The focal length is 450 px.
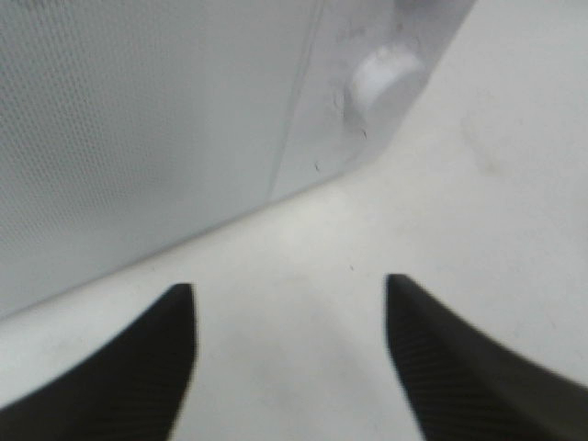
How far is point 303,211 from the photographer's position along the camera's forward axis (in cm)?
30.5

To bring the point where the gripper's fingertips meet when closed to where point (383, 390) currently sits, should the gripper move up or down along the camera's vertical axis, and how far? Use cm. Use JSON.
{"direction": "down", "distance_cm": 7.2}

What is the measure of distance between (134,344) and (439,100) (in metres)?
0.36

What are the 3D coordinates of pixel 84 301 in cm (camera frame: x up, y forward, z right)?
(-5.5, 24.9, -11.3)

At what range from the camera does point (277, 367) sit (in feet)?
0.81

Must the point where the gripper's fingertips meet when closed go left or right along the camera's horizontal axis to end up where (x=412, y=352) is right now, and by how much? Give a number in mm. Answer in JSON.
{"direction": "right", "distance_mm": 27}

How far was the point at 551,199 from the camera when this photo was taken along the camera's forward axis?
343 millimetres

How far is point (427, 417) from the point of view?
96 mm

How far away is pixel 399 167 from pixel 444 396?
26.6 centimetres

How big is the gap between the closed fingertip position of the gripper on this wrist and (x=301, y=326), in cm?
14.7

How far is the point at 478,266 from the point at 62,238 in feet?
0.81

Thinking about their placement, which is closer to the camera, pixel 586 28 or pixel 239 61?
pixel 239 61

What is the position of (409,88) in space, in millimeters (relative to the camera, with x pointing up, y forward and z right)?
(54, 219, 56)

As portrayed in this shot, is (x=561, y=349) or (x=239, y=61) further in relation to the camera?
(x=561, y=349)

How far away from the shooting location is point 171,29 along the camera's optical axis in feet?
0.41

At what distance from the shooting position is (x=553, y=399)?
6.5cm

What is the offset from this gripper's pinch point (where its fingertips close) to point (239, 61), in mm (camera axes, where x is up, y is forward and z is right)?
(78, 30, -17)

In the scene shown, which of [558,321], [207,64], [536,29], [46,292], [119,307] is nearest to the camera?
[207,64]

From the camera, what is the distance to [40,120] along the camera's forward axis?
0.13 m

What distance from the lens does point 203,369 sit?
244mm

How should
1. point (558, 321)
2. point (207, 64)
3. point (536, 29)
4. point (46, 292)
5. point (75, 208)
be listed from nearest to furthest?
point (207, 64) → point (75, 208) → point (46, 292) → point (558, 321) → point (536, 29)

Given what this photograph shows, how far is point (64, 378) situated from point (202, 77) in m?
0.10

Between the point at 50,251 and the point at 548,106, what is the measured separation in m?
0.40

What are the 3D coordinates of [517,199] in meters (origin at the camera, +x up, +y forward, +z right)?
(0.000, 0.338, 0.167)

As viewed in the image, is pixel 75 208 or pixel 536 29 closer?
pixel 75 208

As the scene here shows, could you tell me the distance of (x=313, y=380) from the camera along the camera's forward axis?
0.808ft

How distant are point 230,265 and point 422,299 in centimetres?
18.7
